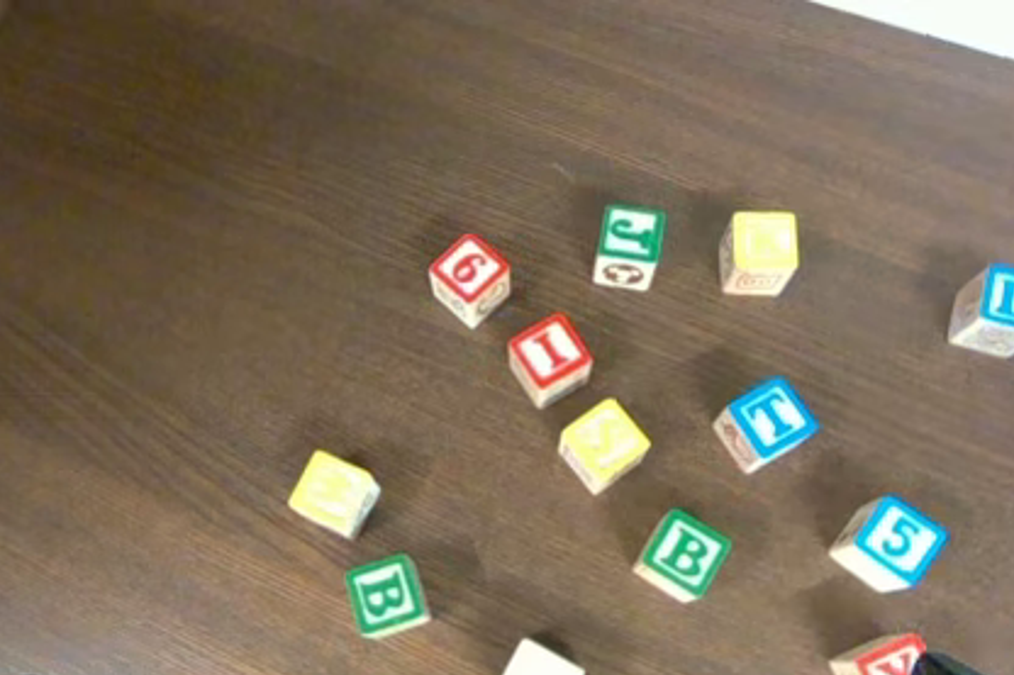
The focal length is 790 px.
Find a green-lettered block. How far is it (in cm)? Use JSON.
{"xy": [386, 583], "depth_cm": 35.8}
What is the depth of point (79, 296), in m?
0.450
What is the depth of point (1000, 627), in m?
0.359
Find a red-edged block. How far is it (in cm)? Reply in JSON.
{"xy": [547, 352], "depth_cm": 38.4}
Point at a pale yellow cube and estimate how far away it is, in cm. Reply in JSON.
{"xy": [337, 495], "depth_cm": 37.1}
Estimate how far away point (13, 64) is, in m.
0.504
